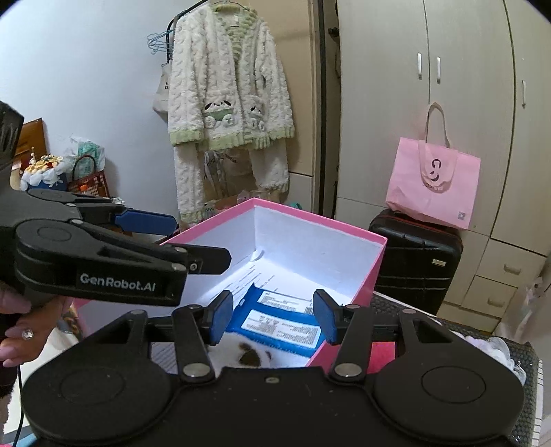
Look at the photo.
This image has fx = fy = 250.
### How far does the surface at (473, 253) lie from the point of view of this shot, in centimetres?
81.7 centimetres

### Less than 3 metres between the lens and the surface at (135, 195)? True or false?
True

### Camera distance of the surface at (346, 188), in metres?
1.039 metres

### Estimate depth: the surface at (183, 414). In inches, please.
1.6 inches

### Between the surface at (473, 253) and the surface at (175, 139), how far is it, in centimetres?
124.7 centimetres

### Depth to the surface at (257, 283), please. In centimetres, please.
37.3 centimetres

